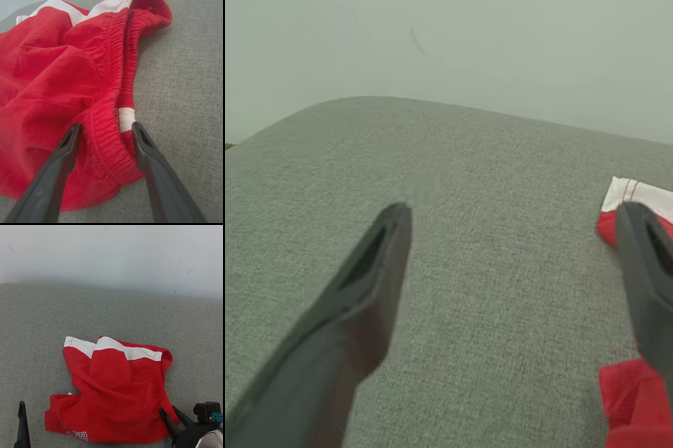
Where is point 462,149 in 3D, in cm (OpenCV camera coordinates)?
(1.0, -6.0, 41.3)

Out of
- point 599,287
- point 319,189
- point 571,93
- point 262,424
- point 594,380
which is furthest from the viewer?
point 571,93

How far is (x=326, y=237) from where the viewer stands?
1.030 feet

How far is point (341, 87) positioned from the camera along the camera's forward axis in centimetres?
71.7

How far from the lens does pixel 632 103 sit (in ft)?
1.985

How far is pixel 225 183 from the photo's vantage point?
37.9 cm

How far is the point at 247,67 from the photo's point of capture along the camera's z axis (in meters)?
0.748

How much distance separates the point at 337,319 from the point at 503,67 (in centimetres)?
59.7

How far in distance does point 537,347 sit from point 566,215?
108 mm

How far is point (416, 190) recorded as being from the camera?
0.354 metres

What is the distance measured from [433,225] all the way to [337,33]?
465 millimetres

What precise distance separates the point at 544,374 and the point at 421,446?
6.0 cm

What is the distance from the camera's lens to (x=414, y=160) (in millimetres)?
395

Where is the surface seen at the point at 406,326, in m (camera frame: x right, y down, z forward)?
(-0.020, 0.048, 0.256)

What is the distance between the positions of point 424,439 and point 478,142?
263mm

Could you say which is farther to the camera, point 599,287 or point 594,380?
point 599,287

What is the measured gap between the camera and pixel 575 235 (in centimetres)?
31.1

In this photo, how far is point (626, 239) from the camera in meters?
0.095

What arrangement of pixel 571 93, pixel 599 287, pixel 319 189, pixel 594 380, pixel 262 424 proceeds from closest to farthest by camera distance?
1. pixel 262 424
2. pixel 594 380
3. pixel 599 287
4. pixel 319 189
5. pixel 571 93

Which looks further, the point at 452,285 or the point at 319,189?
the point at 319,189

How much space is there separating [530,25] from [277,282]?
0.454 m

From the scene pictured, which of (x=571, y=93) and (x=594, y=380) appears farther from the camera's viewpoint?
(x=571, y=93)

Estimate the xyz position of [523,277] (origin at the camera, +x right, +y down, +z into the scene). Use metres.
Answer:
(0.040, 0.028, 0.280)
